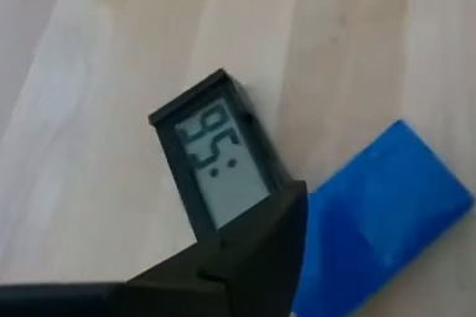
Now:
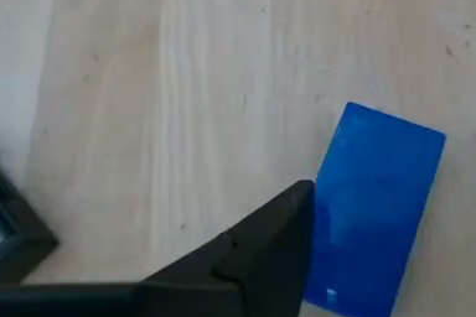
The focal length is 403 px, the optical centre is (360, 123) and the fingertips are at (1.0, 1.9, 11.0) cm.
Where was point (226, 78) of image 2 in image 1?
out of view
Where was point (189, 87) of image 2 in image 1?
[437, 62]
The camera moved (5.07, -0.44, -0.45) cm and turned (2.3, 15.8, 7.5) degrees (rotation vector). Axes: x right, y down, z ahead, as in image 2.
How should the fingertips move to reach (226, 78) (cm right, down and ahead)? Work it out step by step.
Match in image 1: out of view, so can't triangulate
Depth ≈ 15.6 cm
Right of the camera = (x − centre x) × depth ÷ focal length = (226 − 360) × 15.6 ÷ 403 = -5.2 cm
Down from the camera = (y − centre y) × depth ÷ focal length = (78 − 123) × 15.6 ÷ 403 = -1.7 cm
Offset = (right, down, depth) − fingertips = (-5.2, -1.7, 15.6) − (1.0, 1.9, 11.0) = (-6.2, -3.6, 4.6) cm
Between the fingers? no
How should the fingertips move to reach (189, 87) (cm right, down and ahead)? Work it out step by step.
Match in image 1: (437, 62)
Lens distortion: small
With the camera's turn undone = (437, 62) rotated by (-2.3, -15.8, -7.5) degrees = (318, 77)
Shift in x = 318 − 189 = 129 px
Pixels from centre = 318 − 360 = -42 px
Depth = (focal length × move right − pixels from centre × move ahead) ÷ shift = (403 × 5.07 − (-42) × (-0.45)) ÷ 129 = (2043.21 − 18.9) ÷ 129 = 2024.31 ÷ 129 = 15.7 cm
Right of the camera = (x − centre x) × depth ÷ focal length = (189 − 360) × 15.7 ÷ 403 = -6.7 cm
Down from the camera = (y − centre y) × depth ÷ focal length = (87 − 123) × 15.7 ÷ 403 = -1.4 cm
Offset = (right, down, depth) − fingertips = (-6.7, -1.4, 15.7) − (1.0, 1.9, 11.0) = (-7.7, -3.3, 4.7) cm
Between the fingers? no
